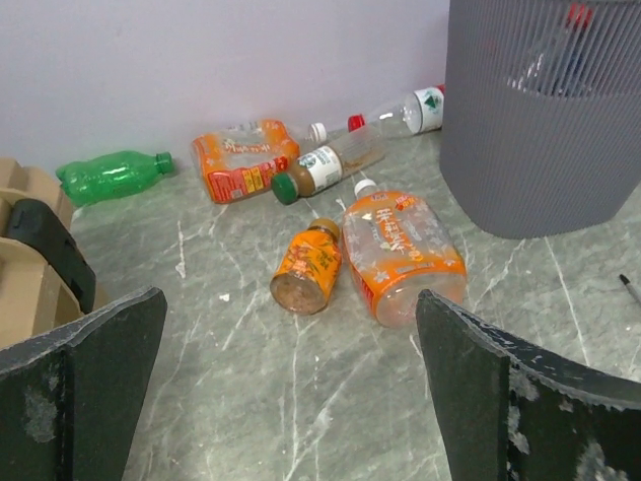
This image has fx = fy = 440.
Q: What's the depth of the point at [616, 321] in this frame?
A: 45.9 centimeters.
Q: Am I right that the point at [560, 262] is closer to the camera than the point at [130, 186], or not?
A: Yes.
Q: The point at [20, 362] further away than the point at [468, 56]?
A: No.
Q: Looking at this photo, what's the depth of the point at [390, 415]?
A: 40.9 centimeters.
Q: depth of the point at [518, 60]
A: 39.0 centimeters.
